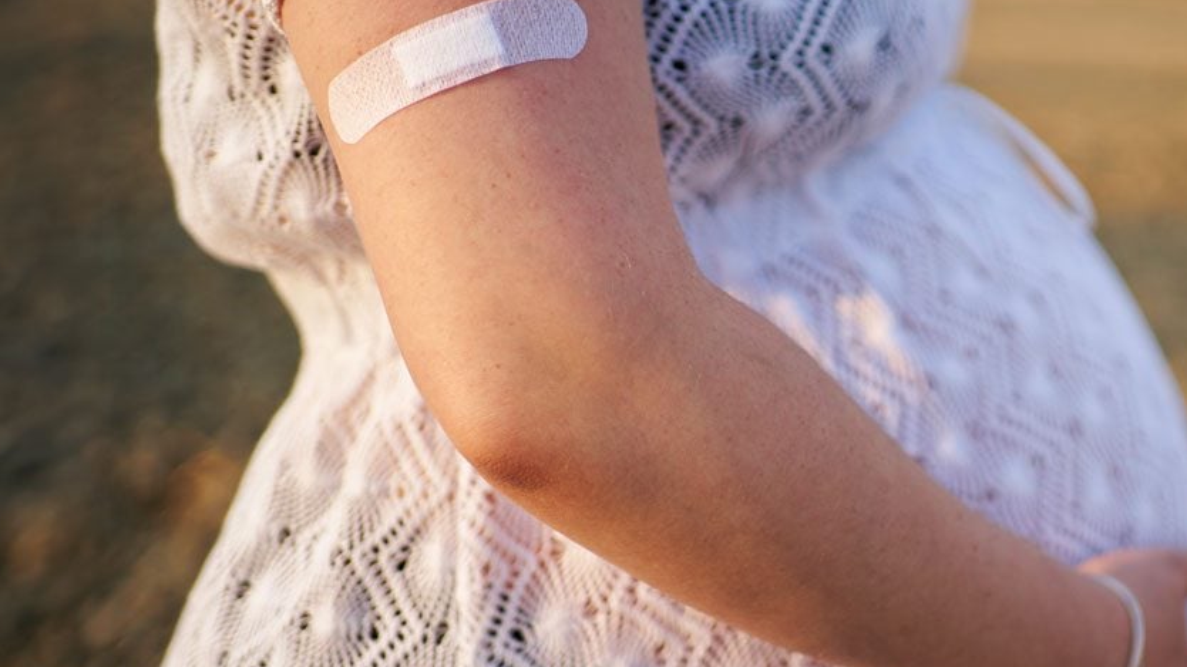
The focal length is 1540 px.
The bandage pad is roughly 2 cm across.
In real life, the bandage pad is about 7 cm long.
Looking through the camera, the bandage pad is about 41 cm away.
